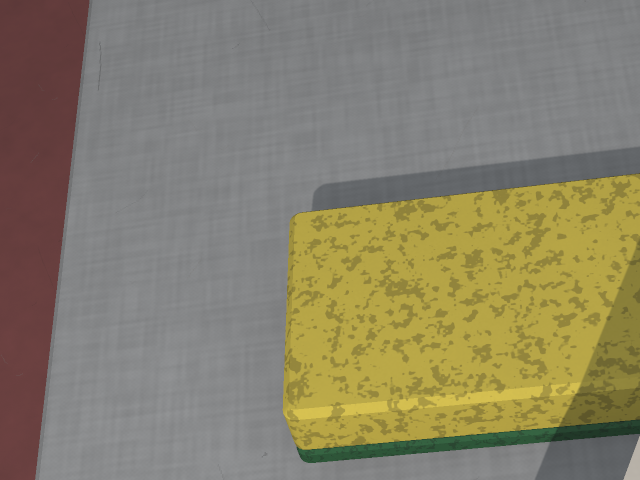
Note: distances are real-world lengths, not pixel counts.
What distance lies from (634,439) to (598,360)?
1.08 inches

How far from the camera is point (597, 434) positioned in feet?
1.34

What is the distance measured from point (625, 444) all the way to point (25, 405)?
108.8 centimetres

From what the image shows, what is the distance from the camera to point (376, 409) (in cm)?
40.3

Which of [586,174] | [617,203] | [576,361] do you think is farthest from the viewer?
[586,174]

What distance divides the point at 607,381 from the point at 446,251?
0.204 ft

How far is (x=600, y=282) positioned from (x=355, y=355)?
0.07 meters

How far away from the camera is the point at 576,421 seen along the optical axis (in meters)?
0.41

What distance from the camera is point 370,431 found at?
41.0 cm

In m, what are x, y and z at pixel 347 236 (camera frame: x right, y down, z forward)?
(0.008, -0.001, 0.440)

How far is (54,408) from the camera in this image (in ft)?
1.49

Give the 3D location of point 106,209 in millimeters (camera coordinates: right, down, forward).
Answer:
(-69, -10, 500)

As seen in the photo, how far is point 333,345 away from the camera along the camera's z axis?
16.41 inches

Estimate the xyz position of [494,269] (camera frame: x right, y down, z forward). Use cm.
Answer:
(4.8, 0.8, 42.3)

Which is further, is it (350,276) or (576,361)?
(350,276)

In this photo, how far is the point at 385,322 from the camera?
0.42 m

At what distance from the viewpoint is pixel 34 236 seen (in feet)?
5.14

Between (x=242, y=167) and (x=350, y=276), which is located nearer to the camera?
(x=350, y=276)

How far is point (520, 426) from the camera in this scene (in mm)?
407

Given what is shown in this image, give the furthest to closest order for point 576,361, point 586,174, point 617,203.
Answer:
point 586,174, point 617,203, point 576,361

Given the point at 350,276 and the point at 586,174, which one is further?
the point at 586,174

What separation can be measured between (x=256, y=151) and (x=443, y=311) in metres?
0.11

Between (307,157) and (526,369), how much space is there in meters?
0.13
